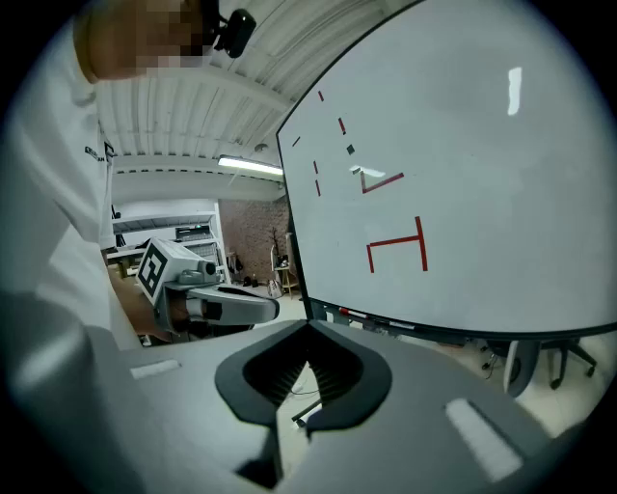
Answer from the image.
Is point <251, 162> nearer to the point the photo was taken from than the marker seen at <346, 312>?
no
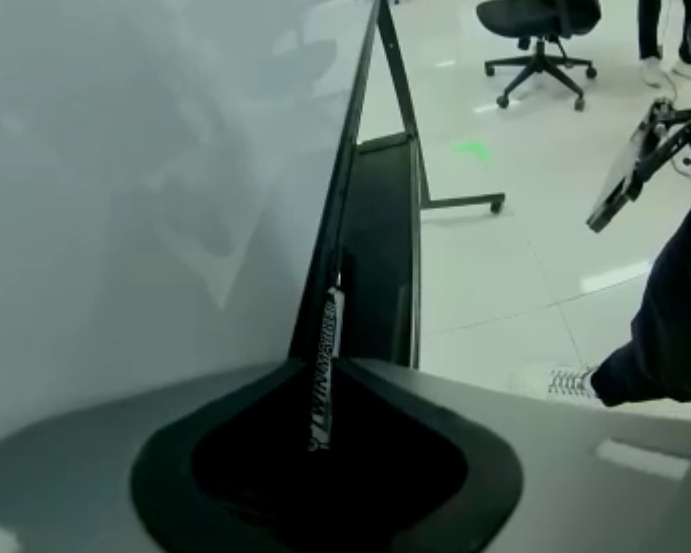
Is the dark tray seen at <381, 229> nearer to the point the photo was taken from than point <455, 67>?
yes
